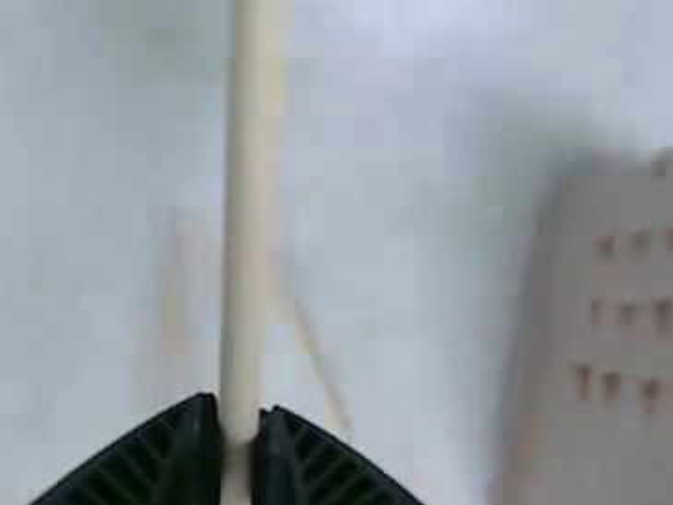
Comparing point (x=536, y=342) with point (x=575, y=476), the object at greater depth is point (x=536, y=342).
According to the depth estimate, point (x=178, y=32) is 9.9 inches from the camera.
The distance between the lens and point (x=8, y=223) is 8.8 inches.
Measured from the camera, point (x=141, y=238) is 9.3 inches away.
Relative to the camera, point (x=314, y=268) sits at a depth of 10.0 inches.
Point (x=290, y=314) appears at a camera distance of 9.8 inches.
